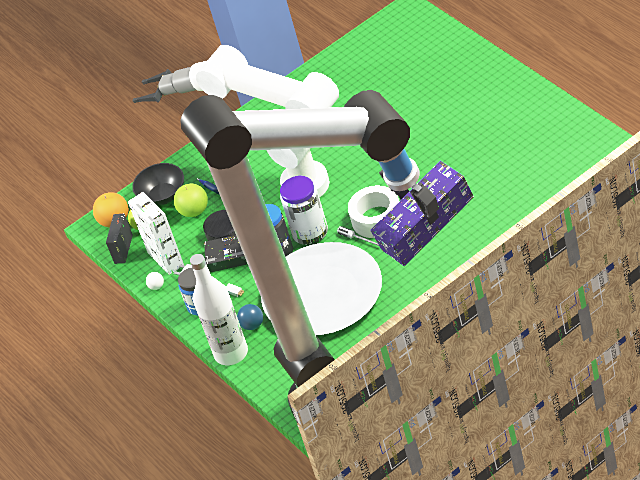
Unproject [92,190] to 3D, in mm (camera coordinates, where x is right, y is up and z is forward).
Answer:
(-680, 148, 6527)

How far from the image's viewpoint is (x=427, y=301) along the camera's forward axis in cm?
441.7

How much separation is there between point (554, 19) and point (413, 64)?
1505 millimetres

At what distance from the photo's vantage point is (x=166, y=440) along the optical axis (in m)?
5.81

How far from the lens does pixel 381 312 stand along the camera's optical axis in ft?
15.43

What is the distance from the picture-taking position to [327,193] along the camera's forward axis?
4.98 meters

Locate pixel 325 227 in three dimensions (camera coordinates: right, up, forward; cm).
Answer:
(1.2, 2.8, 487.9)

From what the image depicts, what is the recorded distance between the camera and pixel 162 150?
259.16 inches

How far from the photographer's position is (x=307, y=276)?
4815mm

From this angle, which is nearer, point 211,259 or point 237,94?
point 211,259

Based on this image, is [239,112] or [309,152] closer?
[239,112]

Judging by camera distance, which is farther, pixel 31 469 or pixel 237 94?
pixel 237 94

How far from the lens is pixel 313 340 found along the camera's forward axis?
4.40 metres

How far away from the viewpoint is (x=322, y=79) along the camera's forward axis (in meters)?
4.73

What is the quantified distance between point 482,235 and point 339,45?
765 mm

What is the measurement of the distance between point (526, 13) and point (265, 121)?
2.81 meters

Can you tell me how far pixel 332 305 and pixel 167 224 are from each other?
0.41 m
